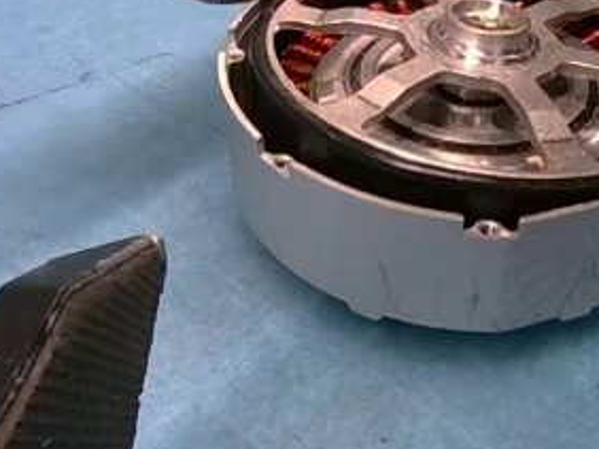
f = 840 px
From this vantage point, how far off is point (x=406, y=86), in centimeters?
around 13.6 cm
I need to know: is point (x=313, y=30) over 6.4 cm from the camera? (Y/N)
Y
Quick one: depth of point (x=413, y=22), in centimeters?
around 15.1 cm
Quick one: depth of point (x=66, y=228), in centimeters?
around 16.4 cm
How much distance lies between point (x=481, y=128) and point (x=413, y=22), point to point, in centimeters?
around 3.1 cm
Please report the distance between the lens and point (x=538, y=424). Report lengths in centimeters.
around 12.8 cm
